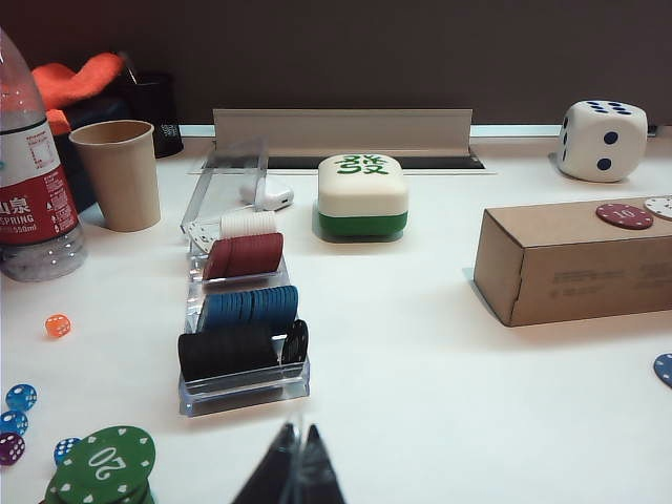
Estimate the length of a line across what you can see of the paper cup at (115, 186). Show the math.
Real size ≈ 10.9 cm
Edges: (110, 120), (119, 231)
Size in the image = √((119 − 110)² + (231 − 120)²) = 111 px
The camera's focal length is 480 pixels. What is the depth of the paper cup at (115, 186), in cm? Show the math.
Distance from the camera = focal length × real size ÷ size in the image = 480 × 10.9 ÷ 111 = 47.1 cm
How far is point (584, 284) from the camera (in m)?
0.344
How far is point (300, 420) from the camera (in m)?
0.280
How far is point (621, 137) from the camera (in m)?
0.556
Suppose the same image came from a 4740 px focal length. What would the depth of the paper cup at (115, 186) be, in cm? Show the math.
Distance from the camera = focal length × real size ÷ size in the image = 4740 × 10.9 ÷ 111 = 465.5 cm
